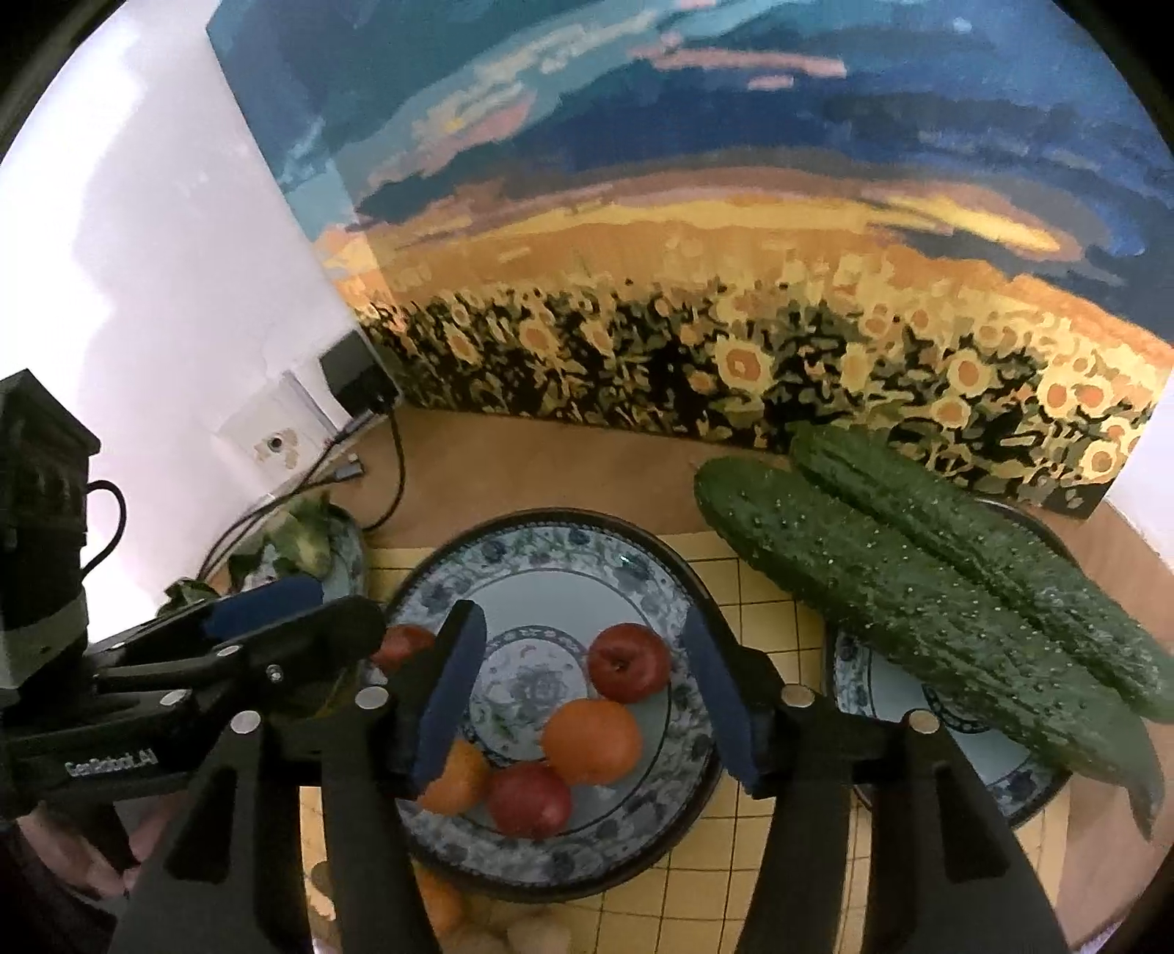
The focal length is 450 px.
If the apple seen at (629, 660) and the cucumber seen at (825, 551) were packed in a box in reverse order from how the photo shows them, which side would the apple be on, right or left?
Right
After the apple and the cucumber trade places, the cucumber ends up on which side of where it started in the image, left or right?
Left
